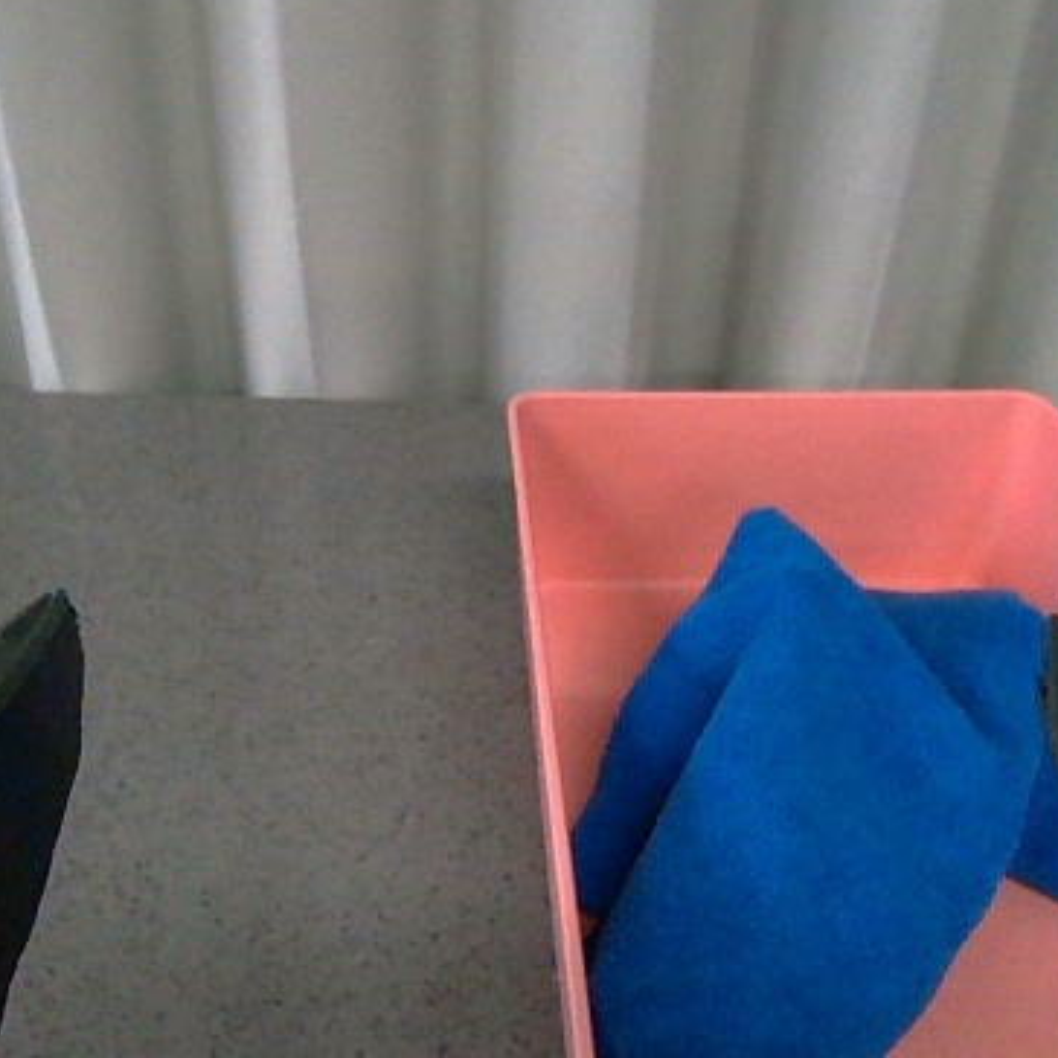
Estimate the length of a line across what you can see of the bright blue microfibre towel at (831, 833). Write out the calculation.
Physical size ≈ 12.9 cm
Edges: (606, 754), (993, 890)
Apparent size = √((993 - 606)² + (890 - 754)²) = 410 px
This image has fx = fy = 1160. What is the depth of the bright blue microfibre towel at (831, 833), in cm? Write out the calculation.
Distance from the camera = focal length · physical size / apparent size = 1160 · 12.9 / 410 = 36.5 cm
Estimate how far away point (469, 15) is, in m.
0.631
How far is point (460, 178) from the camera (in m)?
0.681
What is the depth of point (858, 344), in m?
0.668
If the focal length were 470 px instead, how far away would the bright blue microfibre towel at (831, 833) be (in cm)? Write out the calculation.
Distance from the camera = focal length · physical size / apparent size = 470 · 12.9 / 410 = 14.8 cm
